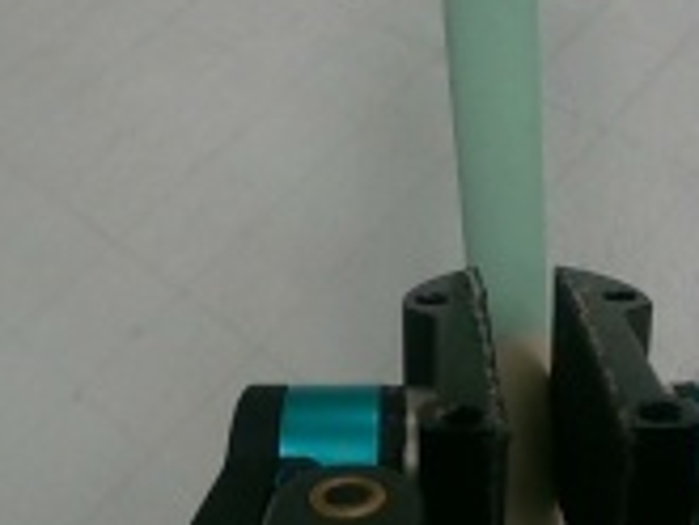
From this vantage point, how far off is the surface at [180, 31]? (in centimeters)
Maybe 20 cm.
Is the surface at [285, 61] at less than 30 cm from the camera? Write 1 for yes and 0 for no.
1
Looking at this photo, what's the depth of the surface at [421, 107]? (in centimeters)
It's 18 cm away.
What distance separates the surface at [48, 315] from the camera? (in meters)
About 0.16 m.
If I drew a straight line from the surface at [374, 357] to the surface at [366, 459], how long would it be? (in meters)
Somewhere around 0.07 m.
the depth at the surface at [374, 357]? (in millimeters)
I'd say 145 mm.
